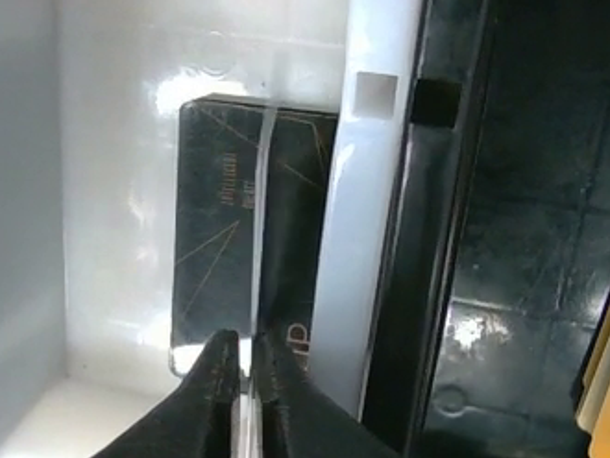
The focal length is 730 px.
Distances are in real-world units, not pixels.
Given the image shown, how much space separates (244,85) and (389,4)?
0.091 m

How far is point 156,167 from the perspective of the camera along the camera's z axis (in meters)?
0.211

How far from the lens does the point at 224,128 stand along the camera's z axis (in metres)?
0.194

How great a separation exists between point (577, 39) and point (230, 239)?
3.95 inches

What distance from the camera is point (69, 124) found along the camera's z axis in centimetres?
21.4

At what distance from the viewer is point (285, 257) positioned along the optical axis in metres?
0.201

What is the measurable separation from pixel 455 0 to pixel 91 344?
0.174 metres

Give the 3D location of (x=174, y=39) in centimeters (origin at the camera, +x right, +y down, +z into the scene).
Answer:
(-3.5, -5.1, 19.7)

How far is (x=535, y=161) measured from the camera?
183 millimetres

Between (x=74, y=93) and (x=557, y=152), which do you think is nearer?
(x=557, y=152)

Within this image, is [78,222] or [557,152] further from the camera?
[78,222]

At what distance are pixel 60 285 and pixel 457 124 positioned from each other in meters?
0.158

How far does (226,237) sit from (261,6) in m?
0.062

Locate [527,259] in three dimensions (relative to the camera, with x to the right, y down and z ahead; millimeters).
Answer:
(57, 8, 190)

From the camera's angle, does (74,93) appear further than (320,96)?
Yes

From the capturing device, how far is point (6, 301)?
0.667 ft

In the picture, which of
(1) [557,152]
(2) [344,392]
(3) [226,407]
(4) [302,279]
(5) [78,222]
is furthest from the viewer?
(5) [78,222]

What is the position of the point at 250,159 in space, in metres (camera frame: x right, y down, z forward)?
(-0.015, -0.018, 0.195)

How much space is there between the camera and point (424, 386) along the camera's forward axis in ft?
0.432

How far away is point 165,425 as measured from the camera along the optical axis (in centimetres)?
9.2

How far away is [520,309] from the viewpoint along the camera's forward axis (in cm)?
19.5

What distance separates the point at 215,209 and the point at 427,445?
0.310ft

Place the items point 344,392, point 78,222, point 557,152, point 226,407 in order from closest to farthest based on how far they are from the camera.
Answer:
1. point 226,407
2. point 344,392
3. point 557,152
4. point 78,222
